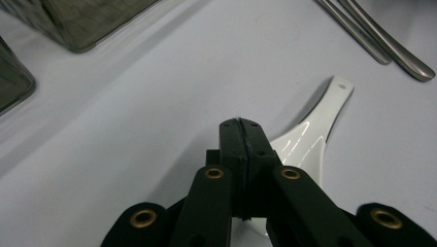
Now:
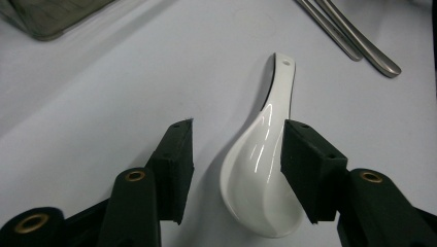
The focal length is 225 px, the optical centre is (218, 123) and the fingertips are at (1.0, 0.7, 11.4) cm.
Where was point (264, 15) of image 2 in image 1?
[287, 20]
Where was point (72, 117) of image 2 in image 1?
[105, 125]
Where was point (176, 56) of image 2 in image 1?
[201, 63]
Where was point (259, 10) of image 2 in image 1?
[281, 15]
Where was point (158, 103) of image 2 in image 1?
[184, 111]
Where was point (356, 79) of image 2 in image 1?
[384, 84]
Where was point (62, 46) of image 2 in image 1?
[95, 57]
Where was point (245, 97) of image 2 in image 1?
[269, 104]
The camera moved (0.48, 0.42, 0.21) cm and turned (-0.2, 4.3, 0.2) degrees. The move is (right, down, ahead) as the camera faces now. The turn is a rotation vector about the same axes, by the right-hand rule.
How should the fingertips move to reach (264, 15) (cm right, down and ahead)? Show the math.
Same point in image 1: (287, 20)
Lens distortion: small
With the camera's turn undone = (287, 20) rotated by (0.2, -4.3, -0.2) degrees = (269, 21)
Disparity in y = 21 - 15 = 6 px, too small to triangulate
Estimated depth ≈ 20.1 cm
Right of the camera = (x - centre x) × depth / focal length = (264 - 218) × 20.1 / 225 = 4.1 cm
Down from the camera = (y - centre y) × depth / focal length = (15 - 123) × 20.1 / 225 = -9.6 cm
Offset = (right, down, depth) - fingertips = (4.1, -9.6, 20.1) - (1.0, 0.7, 11.4) = (3.1, -10.3, 8.7) cm
Between the fingers? no
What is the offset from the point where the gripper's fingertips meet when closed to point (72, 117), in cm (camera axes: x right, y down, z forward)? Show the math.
Same point in image 1: (105, 125)
Lens distortion: small
With the camera's turn undone = (105, 125) rotated by (0.2, -4.3, -0.2) degrees = (83, 125)
Disparity in x = 83 - 72 = 11 px
Pixels from centre = 83 - 218 = -135 px
Depth = (focal length × move right - pixels from centre × move ahead) / disparity = (225 × 0.48 - (-135) × 0.21) / 11 = (108 - (-28.35)) / 11 = 136.35 / 11 = 12.4 cm
Right of the camera = (x - centre x) × depth / focal length = (72 - 218) × 12.4 / 225 = -8.0 cm
Down from the camera = (y - centre y) × depth / focal length = (117 - 123) × 12.4 / 225 = -0.3 cm
Offset = (right, down, depth) - fingertips = (-8.0, -0.3, 12.4) - (1.0, 0.7, 11.4) = (-9.0, -1.0, 1.0) cm
Between the fingers? no
